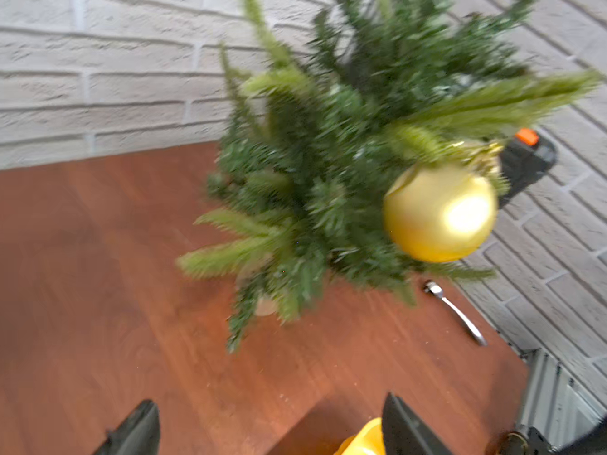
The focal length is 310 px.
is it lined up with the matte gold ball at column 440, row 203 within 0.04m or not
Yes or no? no
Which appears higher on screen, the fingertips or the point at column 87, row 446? In the picture, the fingertips appear higher than the point at column 87, row 446.
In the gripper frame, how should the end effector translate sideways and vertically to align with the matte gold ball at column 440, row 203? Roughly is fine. The gripper should go 4in to the right and 1in up.
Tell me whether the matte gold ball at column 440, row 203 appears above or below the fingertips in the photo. The matte gold ball at column 440, row 203 appears above the fingertips in the photo.
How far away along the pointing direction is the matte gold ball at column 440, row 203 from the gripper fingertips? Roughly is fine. 4in from the fingertips.
